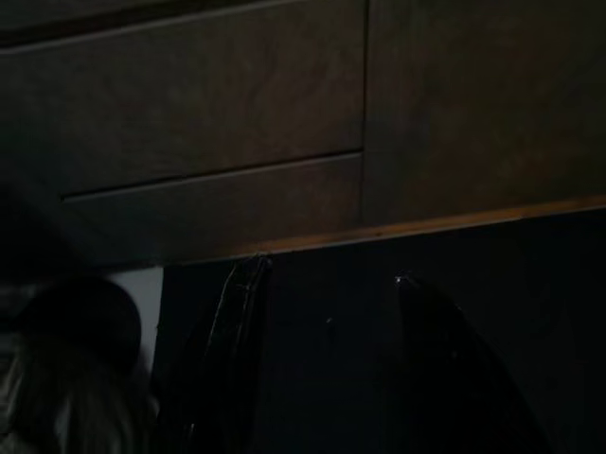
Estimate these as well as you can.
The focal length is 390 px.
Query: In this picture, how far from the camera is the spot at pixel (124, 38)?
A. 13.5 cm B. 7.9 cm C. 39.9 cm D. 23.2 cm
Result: C
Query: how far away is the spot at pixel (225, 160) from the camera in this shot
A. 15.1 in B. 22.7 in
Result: B
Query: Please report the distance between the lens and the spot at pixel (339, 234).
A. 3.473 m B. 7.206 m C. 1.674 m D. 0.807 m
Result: D
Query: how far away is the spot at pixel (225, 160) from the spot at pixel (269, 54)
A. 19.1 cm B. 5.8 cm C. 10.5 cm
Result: A
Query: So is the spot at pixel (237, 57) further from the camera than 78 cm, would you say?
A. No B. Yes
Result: A
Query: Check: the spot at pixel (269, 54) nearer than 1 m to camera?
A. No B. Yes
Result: B
